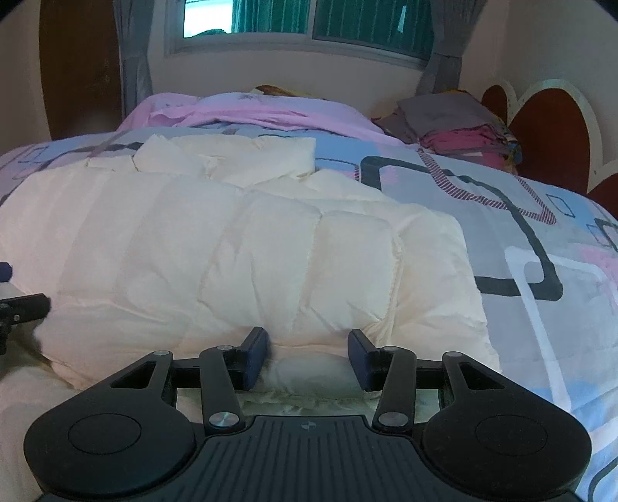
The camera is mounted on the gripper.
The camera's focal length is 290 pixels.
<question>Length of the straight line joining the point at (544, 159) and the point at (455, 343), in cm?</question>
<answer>134.7 centimeters</answer>
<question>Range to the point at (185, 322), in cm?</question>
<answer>13.8 centimeters</answer>
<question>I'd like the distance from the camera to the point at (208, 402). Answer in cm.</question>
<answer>6.3 centimeters</answer>
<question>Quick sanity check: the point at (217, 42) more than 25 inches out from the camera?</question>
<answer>Yes</answer>
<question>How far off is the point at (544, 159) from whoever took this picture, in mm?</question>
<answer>899 millimeters</answer>
